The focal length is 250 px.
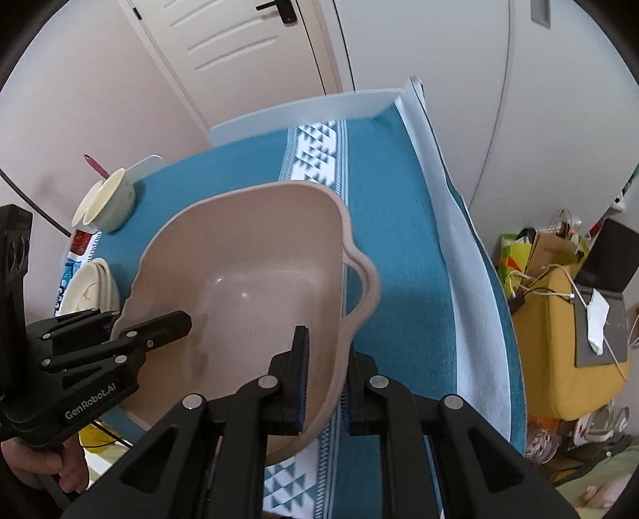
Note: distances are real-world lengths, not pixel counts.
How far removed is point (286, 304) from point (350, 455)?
0.110 m

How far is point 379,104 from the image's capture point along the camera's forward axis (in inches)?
9.13

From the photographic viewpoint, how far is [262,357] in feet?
0.500

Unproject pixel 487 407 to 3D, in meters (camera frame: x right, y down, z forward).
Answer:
(0.095, 0.077, 0.099)

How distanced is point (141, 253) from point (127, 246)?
0.178ft

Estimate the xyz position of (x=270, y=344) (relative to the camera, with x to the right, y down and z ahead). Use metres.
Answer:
(-0.033, 0.048, 0.155)

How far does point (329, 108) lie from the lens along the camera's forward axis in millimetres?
246

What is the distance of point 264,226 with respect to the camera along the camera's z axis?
15.9 centimetres

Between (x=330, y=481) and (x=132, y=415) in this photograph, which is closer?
(x=132, y=415)

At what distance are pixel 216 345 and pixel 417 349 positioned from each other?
5.51 inches

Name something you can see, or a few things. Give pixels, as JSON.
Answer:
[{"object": "yellow chair", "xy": [567, 339]}, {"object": "handle", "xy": [366, 288]}]

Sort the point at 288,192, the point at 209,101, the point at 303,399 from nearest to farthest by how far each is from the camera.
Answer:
the point at 303,399 < the point at 288,192 < the point at 209,101

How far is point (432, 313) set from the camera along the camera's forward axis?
5.81 inches

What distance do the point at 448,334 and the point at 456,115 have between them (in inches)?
18.44

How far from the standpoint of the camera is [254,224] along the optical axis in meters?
0.159

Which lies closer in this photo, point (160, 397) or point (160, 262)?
point (160, 397)

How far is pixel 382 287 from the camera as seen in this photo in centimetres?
16.6

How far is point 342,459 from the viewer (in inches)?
4.71
